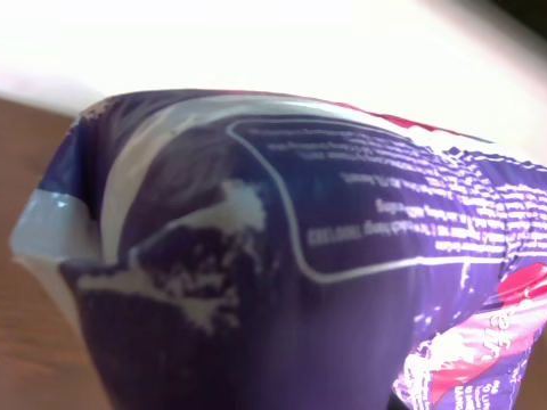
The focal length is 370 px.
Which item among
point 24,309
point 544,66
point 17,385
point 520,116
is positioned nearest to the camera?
point 17,385

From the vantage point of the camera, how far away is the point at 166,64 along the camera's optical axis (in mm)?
486

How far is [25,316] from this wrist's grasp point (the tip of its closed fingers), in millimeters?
407

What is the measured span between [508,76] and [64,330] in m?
0.71

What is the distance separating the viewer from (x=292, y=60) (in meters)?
0.50

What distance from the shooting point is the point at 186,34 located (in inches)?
17.72

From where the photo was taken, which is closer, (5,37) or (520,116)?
(5,37)

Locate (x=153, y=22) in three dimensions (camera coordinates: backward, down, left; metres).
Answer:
(-0.431, -0.213, 0.140)

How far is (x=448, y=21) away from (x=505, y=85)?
19.6 centimetres

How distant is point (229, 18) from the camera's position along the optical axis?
1.436ft

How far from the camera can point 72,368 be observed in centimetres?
39.1

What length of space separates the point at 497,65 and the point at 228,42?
0.40 m

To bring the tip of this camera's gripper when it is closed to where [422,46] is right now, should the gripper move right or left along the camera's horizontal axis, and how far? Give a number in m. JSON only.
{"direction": "right", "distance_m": 0.203}

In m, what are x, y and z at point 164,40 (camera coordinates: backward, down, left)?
(-0.453, -0.201, 0.133)

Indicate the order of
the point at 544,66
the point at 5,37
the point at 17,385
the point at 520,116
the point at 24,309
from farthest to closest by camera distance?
1. the point at 520,116
2. the point at 544,66
3. the point at 5,37
4. the point at 24,309
5. the point at 17,385

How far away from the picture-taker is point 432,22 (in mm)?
468

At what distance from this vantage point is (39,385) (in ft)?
1.22

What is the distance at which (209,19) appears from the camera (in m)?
0.44

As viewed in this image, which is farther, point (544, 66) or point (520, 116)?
point (520, 116)

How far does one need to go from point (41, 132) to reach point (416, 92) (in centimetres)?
54.8

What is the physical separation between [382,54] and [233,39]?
0.673 ft

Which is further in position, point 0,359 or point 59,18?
point 59,18

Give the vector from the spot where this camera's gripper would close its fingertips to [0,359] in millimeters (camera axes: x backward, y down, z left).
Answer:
(-273, 119, 271)

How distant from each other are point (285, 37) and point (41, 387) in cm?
47.7

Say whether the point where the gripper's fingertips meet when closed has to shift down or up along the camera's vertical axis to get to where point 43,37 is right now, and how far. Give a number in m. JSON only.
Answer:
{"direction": "up", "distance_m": 0.230}

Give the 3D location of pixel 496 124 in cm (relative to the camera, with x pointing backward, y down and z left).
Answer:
(-67.8, -15.0, -41.6)

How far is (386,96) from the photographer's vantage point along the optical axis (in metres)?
0.58
